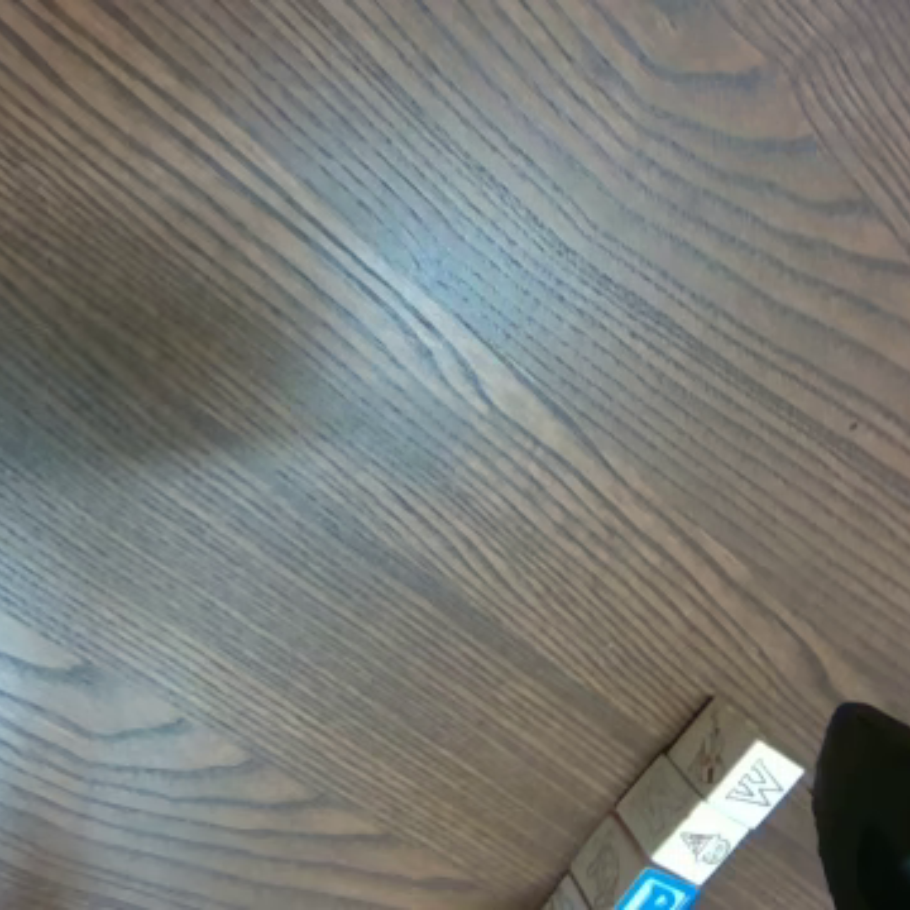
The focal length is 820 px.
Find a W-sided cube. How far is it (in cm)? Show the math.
Position in the image: (739, 772)
Edge pixels: (704, 797), (760, 735)
Span in pixels = sqrt((760 - 704)**2 + (797 - 735)**2) = 84 px
Real span ~ 3.1 cm
Depth = focal length * real span / span in pixels = 820 * 3.1 / 84 = 30.3 cm
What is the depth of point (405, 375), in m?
0.262
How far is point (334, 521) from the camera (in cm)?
27.1
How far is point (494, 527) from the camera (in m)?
0.284
